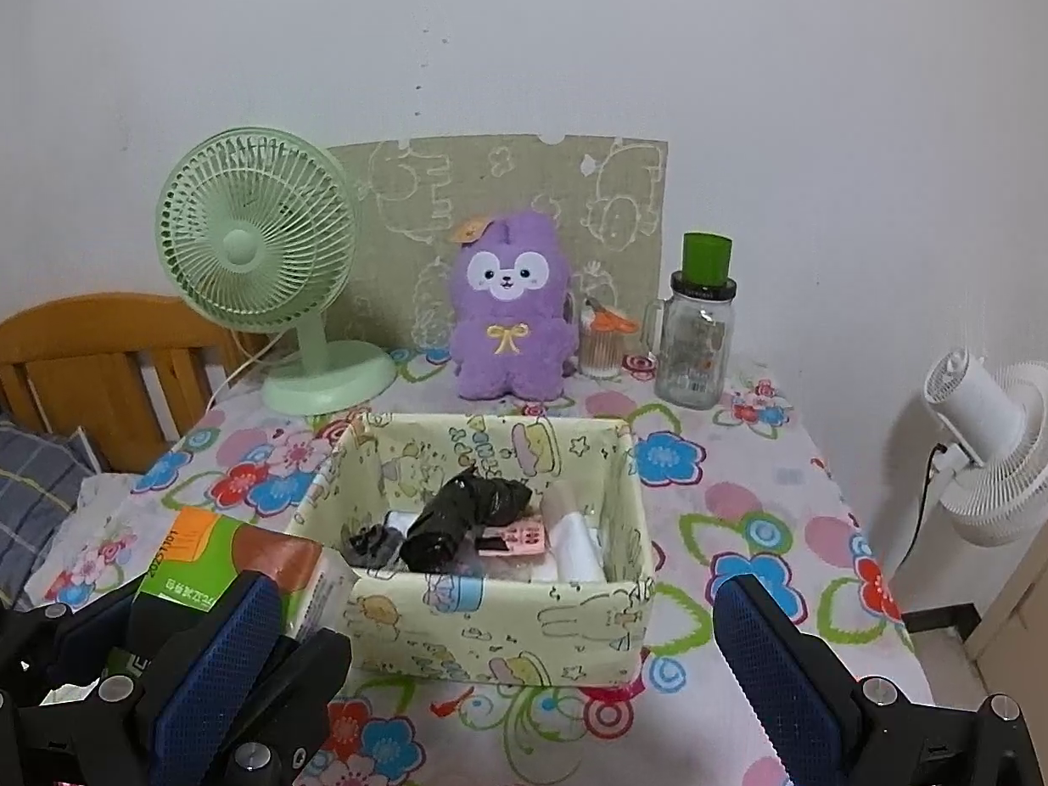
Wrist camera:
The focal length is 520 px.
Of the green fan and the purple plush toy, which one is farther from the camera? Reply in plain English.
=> The purple plush toy, by depth.
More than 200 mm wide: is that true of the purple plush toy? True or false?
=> False
